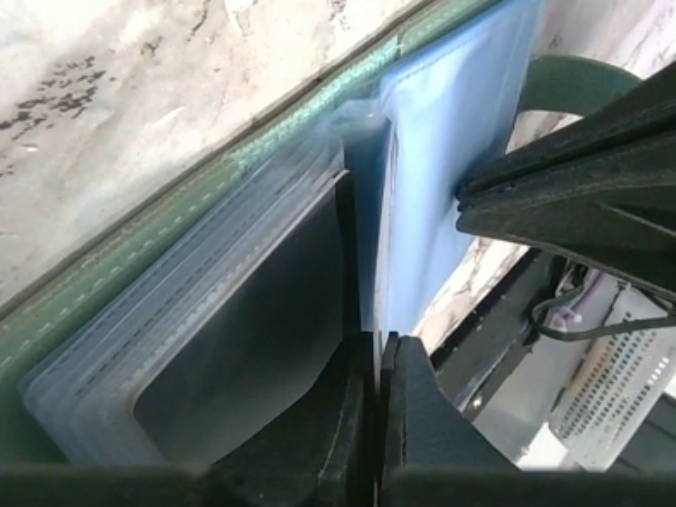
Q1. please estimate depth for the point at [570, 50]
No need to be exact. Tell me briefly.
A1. About 23 centimeters.

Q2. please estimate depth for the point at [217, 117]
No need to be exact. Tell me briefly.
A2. About 11 centimeters.

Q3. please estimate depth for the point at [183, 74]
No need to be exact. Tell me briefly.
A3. About 10 centimeters.

